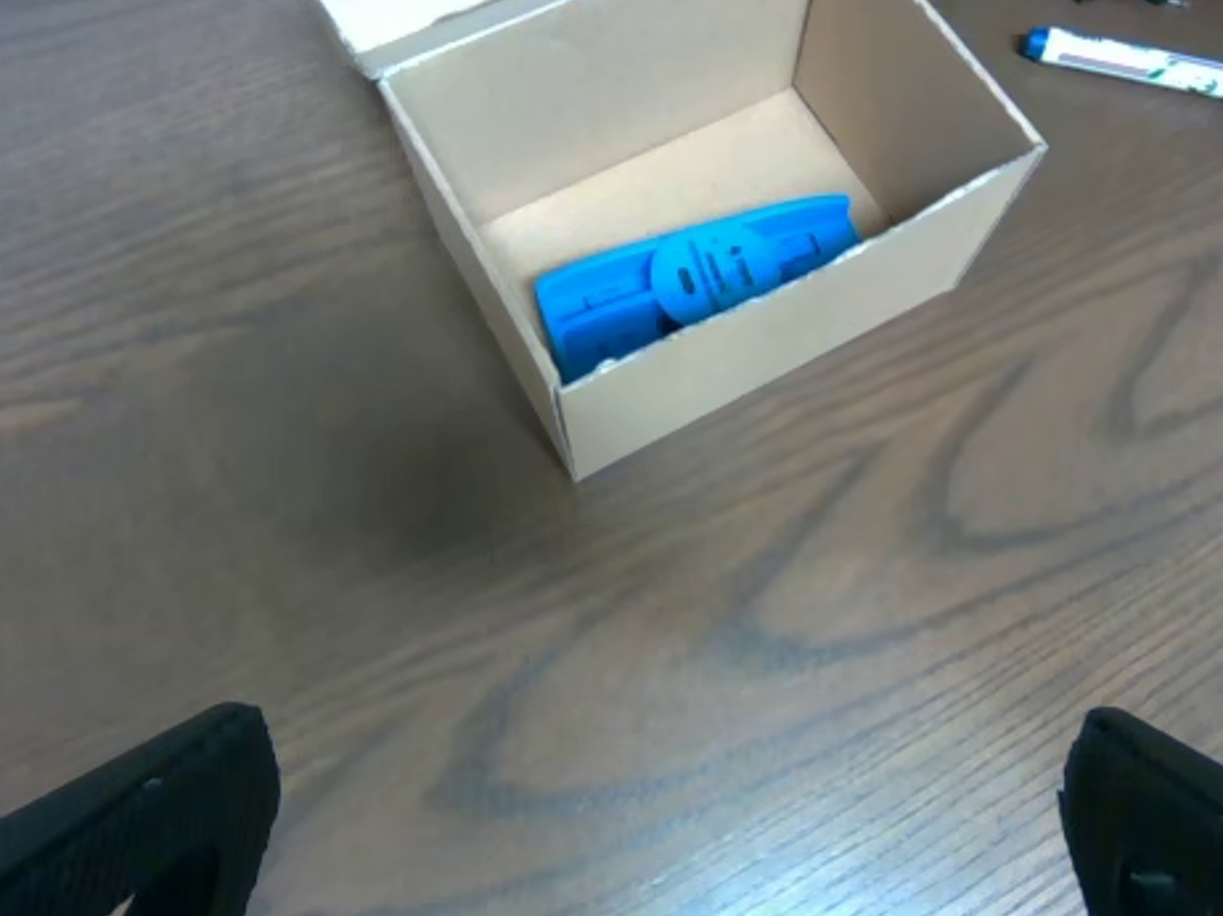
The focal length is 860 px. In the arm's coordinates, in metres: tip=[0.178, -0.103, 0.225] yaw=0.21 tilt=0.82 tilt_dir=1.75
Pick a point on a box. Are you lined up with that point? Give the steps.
Box: at (803, 332)
Going straight down, the gripper lands at: (638, 765)
Offset right in the image ≈ 0.060 m
Offset up in the image ≈ 0.157 m
Image right, in the arm's axes = (cos(yaw), sin(yaw)) = (cos(0.21), sin(0.21)) = (0.978, 0.208)
Image up, in the arm's axes = (-sin(yaw), cos(yaw)) = (-0.208, 0.978)
Move = offset right · image right + offset up · image up = 0.060 · (0.978, 0.208) + 0.157 · (-0.208, 0.978) = (0.026, 0.166) m
Target = tip + move = (0.178, -0.103) + (0.026, 0.166) = (0.204, 0.063) m
Length of the move = √(0.026² + 0.166²) = 0.168 m
Lined up (within 0.02 m)? 0.168 ≥ 0.02, so no
